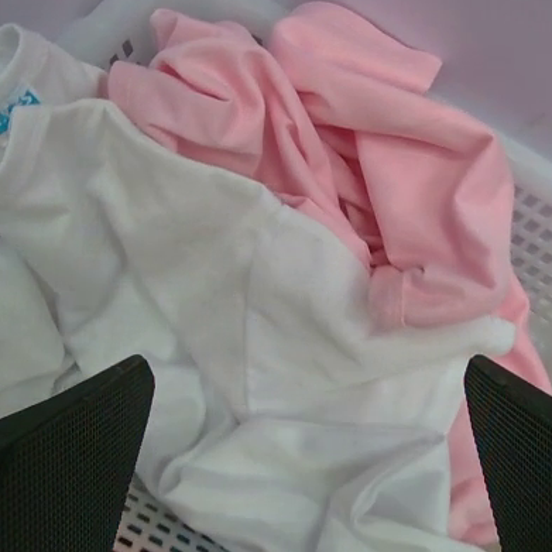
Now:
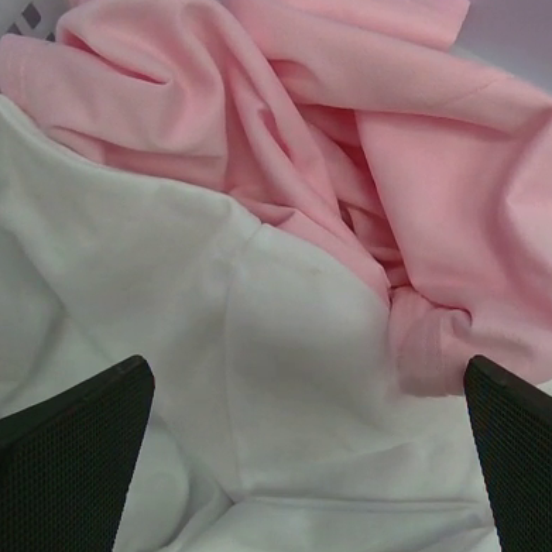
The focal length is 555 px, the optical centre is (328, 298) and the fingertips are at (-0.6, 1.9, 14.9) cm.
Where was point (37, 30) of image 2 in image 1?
[130, 58]
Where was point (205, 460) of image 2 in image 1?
[221, 387]
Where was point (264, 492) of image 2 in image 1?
[265, 414]
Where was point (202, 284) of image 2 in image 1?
[235, 245]
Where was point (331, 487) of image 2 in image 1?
[317, 413]
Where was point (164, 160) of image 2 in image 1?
[219, 154]
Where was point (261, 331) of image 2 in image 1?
[275, 282]
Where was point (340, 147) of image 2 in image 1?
[343, 159]
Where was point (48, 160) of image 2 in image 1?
[138, 148]
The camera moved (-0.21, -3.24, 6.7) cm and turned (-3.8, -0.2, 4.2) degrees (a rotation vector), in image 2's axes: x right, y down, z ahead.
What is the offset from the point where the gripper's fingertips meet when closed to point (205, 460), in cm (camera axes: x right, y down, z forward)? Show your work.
Match in image 1: (221, 387)
Lens distortion: small
Corrected for the turn = (221, 387) rotated by (3.8, 0.2, -4.2) degrees = (229, 357)
Shift in y = 357 - 460 = -103 px
Pixels from centre = 357 - 298 = 59 px
Depth = (focal length * move down - pixels from centre * move ahead) / shift = (555 * (-3.24) - 59 * 6.7) / (-103) = (-1798.2 - 395.3) / (-103) = -2193.5 / (-103) = 21.3 cm
Right of the camera = (x - centre x) * depth / focal length = (205 - 328) * 21.3 / 555 = -4.7 cm
Down from the camera = (y - centre y) * depth / focal length = (460 - 298) * 21.3 / 555 = 6.2 cm
From the fingertips = (right, down, depth) - fingertips = (-4.7, 6.2, 21.3) - (-0.6, 1.9, 14.9) = (-4.1, 4.3, 6.4) cm
Would the fingertips close on that exact spot? no
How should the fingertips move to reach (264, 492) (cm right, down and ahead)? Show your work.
Match in image 1: (265, 414)
Lens distortion: small
Corrected for the turn = (265, 414) rotated by (3.8, 0.2, -4.2) degrees = (275, 380)
Shift in y = 380 - 492 = -112 px
Pixels from centre = 380 - 298 = 82 px
Depth = (focal length * move down - pixels from centre * move ahead) / shift = (555 * (-3.24) - 82 * 6.7) / (-112) = (-1798.2 - 549.4) / (-112) = -2347.6 / (-112) = 21.0 cm
Right of the camera = (x - centre x) * depth / focal length = (264 - 328) * 21.0 / 555 = -2.4 cm
Down from the camera = (y - centre y) * depth / focal length = (492 - 298) * 21.0 / 555 = 7.3 cm
From the fingertips = (right, down, depth) - fingertips = (-2.4, 7.3, 21.0) - (-0.6, 1.9, 14.9) = (-1.8, 5.4, 6.1) cm
Would the fingertips close on that exact spot? no
